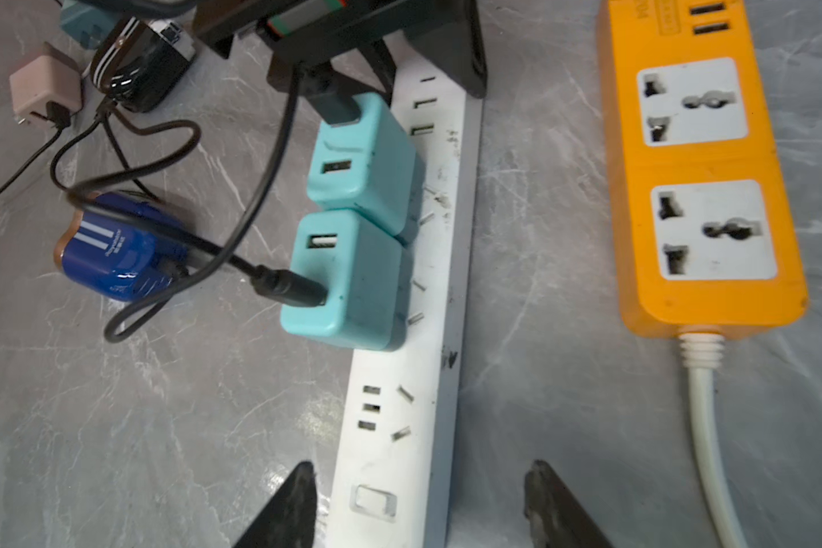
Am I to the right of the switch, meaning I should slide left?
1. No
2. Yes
2.
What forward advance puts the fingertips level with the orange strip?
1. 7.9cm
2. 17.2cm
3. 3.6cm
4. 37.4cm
1.
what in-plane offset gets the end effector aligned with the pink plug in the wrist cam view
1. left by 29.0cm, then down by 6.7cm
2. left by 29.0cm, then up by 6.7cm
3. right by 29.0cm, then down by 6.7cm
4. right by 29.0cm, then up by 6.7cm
2.
